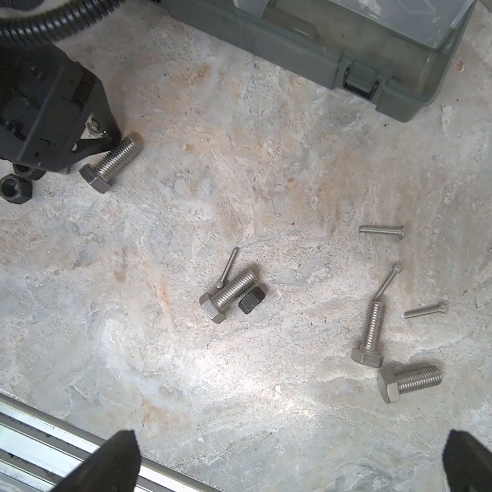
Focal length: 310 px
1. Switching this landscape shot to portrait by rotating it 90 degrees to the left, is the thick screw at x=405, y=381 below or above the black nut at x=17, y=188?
above
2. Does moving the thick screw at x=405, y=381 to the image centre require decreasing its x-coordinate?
yes
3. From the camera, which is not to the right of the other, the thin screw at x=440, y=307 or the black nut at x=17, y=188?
the black nut
